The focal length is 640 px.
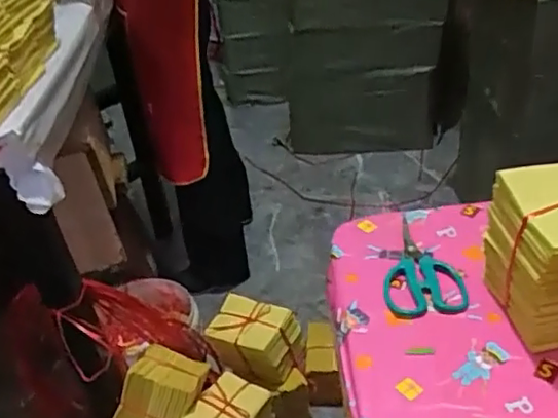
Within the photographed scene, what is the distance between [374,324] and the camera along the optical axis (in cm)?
63.3

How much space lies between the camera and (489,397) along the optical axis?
539mm

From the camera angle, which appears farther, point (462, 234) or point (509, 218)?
point (462, 234)

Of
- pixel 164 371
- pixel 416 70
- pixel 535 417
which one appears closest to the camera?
pixel 535 417

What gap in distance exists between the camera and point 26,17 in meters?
1.12

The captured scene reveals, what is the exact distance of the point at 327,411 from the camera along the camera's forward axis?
1438 mm

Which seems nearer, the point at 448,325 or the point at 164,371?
the point at 448,325

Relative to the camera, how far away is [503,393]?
0.54 m

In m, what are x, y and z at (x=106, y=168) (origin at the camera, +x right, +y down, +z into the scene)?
(-0.389, -0.089, 1.470)

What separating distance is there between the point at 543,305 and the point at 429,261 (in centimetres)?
16.5

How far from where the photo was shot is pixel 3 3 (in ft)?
3.62

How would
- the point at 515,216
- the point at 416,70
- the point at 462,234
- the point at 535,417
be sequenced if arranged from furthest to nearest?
the point at 416,70 > the point at 462,234 > the point at 515,216 > the point at 535,417

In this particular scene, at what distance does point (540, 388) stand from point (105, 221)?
3.372 ft

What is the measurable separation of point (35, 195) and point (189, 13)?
83.7 cm

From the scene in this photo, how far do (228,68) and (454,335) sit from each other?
7.527 ft

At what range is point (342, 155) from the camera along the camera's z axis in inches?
93.46

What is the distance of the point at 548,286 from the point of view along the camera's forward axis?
526mm

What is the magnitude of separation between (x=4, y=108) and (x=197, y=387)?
62.1cm

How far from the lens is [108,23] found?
174.2cm

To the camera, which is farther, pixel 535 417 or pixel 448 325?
pixel 448 325

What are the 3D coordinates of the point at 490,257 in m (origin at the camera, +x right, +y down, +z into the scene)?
(0.209, 0.048, 0.624)

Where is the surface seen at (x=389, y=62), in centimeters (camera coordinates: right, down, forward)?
(37.4, -49.0, 216.6)

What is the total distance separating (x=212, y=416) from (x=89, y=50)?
0.87 metres
